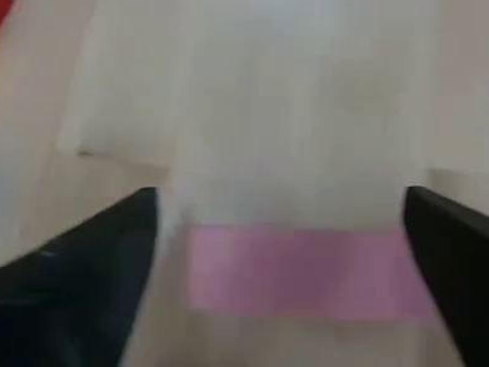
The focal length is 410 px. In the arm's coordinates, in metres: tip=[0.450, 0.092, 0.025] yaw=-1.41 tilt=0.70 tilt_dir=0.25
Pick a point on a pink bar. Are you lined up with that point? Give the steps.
Pink bar: at (307, 273)
Where the gripper would land, going straight down: (290, 223)
Error right in the picture: about 0.005 m
Error up in the picture: about -0.016 m
Picture right, in the arm's axes = (cos(yaw), sin(yaw)) = (cos(-1.41), sin(-1.41)) = (0.160, -0.987)
Picture up, in the arm's axes = (-sin(yaw), cos(yaw)) = (0.987, 0.160)
Move = error right * picture right + error up * picture up = 0.005 * (0.160, -0.987) + (-0.016) * (0.987, 0.160) = (-0.015, -0.007) m
Goal = tip + move = (0.450, 0.092) + (-0.015, -0.007) = (0.435, 0.085) m
Distance to move = sqrt((-0.015)^2 + (-0.007)^2) = 0.017 m
Lined up (within 0.02 m)? 0.017 < 0.02, so yes
